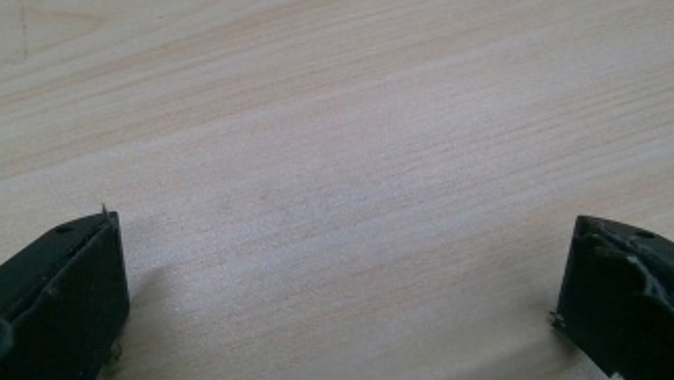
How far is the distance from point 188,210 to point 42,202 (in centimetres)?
3.7

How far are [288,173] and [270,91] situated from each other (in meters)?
0.027

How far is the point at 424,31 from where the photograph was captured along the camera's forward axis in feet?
0.457

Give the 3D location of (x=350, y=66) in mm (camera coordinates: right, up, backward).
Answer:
(4, 36, -131)

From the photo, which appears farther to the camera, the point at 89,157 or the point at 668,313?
the point at 89,157

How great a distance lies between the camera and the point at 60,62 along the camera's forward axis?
0.126m

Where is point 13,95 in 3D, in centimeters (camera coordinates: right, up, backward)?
(-9.2, 2.7, -12.0)

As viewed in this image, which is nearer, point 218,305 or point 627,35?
point 218,305

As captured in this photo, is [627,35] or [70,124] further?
[627,35]

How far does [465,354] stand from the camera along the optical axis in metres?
0.095

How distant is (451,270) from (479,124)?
4.3 centimetres

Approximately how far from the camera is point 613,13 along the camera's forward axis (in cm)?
14.7

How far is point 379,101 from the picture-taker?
125 millimetres

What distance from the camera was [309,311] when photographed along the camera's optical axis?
97 mm

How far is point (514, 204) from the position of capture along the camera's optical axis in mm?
113

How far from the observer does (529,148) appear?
12.1 cm

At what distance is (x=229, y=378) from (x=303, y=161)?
55mm

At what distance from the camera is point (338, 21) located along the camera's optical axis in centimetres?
13.9

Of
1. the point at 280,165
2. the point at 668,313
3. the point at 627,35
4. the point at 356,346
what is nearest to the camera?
the point at 668,313

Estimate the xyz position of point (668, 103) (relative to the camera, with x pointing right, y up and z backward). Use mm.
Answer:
(91, 24, -131)

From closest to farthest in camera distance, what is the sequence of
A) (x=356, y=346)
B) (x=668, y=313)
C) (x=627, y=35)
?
(x=668, y=313) → (x=356, y=346) → (x=627, y=35)

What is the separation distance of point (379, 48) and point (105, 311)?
0.335ft

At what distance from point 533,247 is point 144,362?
9.1 cm
